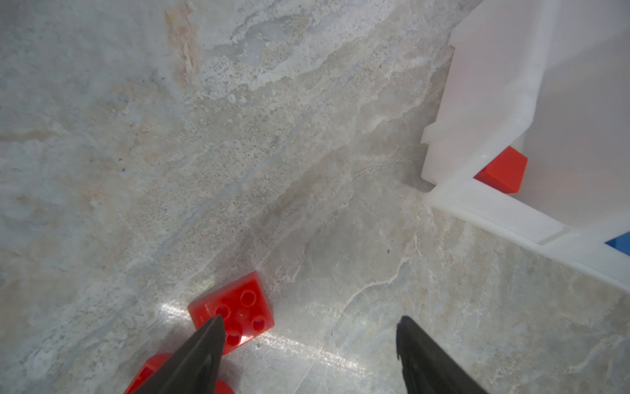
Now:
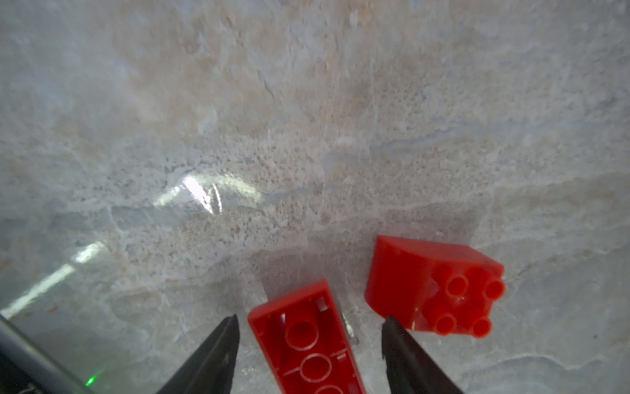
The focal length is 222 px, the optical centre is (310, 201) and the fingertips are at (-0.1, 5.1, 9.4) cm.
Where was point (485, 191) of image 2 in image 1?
[243, 227]
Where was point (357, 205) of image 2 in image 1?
[166, 291]
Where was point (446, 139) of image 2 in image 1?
[195, 219]
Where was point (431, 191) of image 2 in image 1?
[209, 251]
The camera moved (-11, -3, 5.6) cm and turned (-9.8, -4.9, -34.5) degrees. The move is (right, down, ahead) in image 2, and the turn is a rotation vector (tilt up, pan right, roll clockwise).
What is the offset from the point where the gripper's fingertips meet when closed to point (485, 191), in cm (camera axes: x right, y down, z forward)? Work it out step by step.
In image 1: (243, 227)
Lens distortion: small
Corrected for the turn = (243, 227) rotated by (9.8, 4.9, 34.5) degrees = (270, 155)
Disparity in x = 270 − 485 = -215 px
Pixels from centre = 270 − 310 = -40 px
Depth = (focal length × move right − pixels from centre × move ahead) / disparity = (222 × (-11) − (-40) × 5.6) / (-215) = (-2442 − (-224)) / (-215) = -2218 / (-215) = 10.3 cm
Right of the camera = (x − centre x) × depth / focal length = (485 − 310) × 10.3 / 222 = 8.1 cm
Down from the camera = (y − centre y) × depth / focal length = (191 − 201) × 10.3 / 222 = -0.5 cm
From the fingertips = (right, down, depth) − fingertips = (8.1, -0.5, 10.3) − (-0.1, 5.1, 9.4) = (8.2, -5.6, 0.9) cm
Would the fingertips close on that exact spot? no
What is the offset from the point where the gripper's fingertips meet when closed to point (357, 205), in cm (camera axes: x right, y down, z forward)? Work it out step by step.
In image 1: (166, 291)
Lens distortion: small
Corrected for the turn = (166, 291) rotated by (9.8, 4.9, 34.5) degrees = (180, 165)
Disparity in x = 180 − 357 = -177 px
Pixels from centre = 180 − 310 = -130 px
Depth = (focal length × move right − pixels from centre × move ahead) / disparity = (222 × (-11) − (-130) × 5.6) / (-177) = (-2442 − (-728)) / (-177) = -1714 / (-177) = 9.7 cm
Right of the camera = (x − centre x) × depth / focal length = (357 − 310) × 9.7 / 222 = 2.1 cm
Down from the camera = (y − centre y) × depth / focal length = (205 − 201) × 9.7 / 222 = 0.2 cm
From the fingertips = (right, down, depth) − fingertips = (2.1, 0.2, 9.7) − (-0.1, 5.1, 9.4) = (2.2, -4.9, 0.3) cm
Would the fingertips close on that exact spot? no
